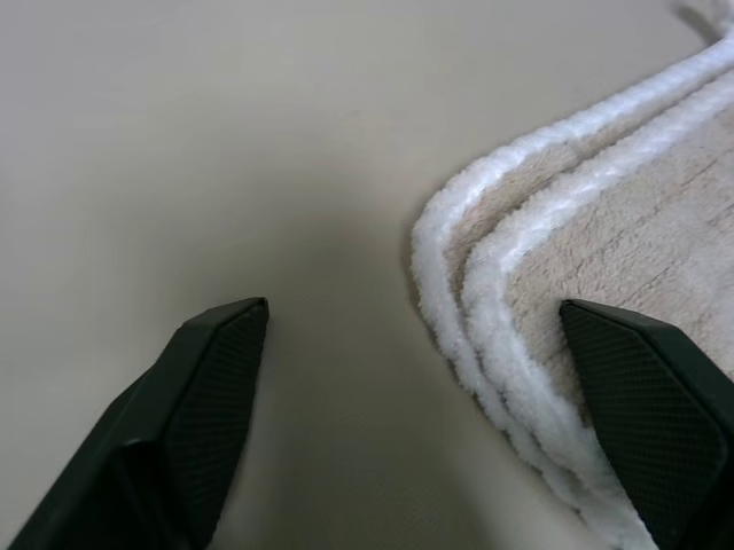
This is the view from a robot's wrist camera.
Depth of pixel x=381, y=180 from the viewer, in centimetres? -> roughly 11.6 centimetres
Taking pixel x=268, y=224 as the closer one, how much farther is pixel x=600, y=131, in centimetres? -> roughly 2.4 centimetres
When you look at this photo, can you tell me which of the two, pixel x=341, y=477 or pixel x=400, y=162, is positioned farther away from the camera that took it? -> pixel x=400, y=162
What's the range from the camera to pixel x=677, y=109, in centimetres? -> roughly 13.8 centimetres
Looking at this photo, what's the depth of pixel x=568, y=329, in centimetres? -> roughly 8.7 centimetres
